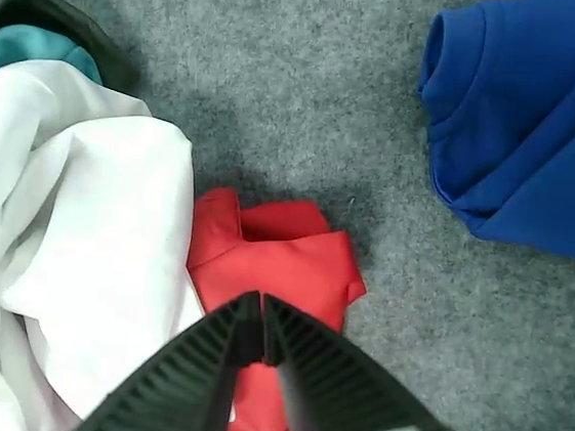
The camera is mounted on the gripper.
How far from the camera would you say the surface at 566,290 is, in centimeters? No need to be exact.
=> 22 centimeters
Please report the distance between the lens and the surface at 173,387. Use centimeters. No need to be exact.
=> 9 centimeters
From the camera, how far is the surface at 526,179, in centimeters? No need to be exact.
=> 20 centimeters
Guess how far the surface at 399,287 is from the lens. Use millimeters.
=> 230 millimeters
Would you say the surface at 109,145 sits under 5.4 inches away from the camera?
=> no
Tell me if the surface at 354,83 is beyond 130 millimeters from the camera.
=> yes
